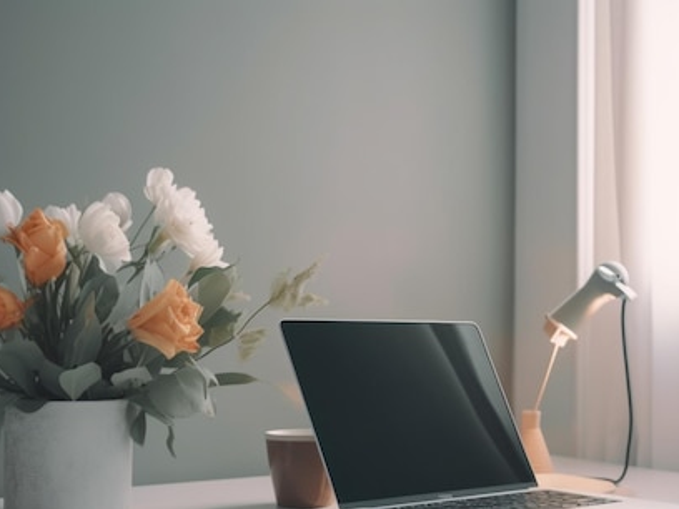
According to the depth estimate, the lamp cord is 1.64 m from the camera.
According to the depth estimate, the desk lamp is 1.63 m from the camera.
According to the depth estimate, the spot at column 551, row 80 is 1.88 m from the camera.
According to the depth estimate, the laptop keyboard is 1.36 m from the camera.
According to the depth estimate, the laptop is 1.45 m from the camera.
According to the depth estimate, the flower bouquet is 1.32 m from the camera.
